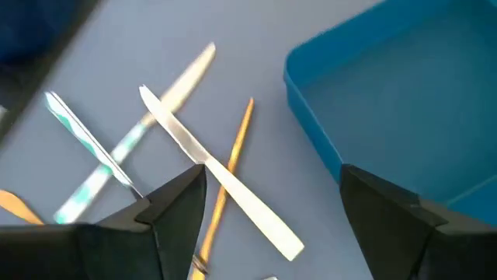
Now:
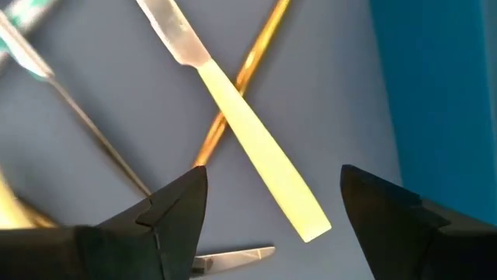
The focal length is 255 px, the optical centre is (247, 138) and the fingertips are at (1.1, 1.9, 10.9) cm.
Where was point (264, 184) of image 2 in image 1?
[256, 227]
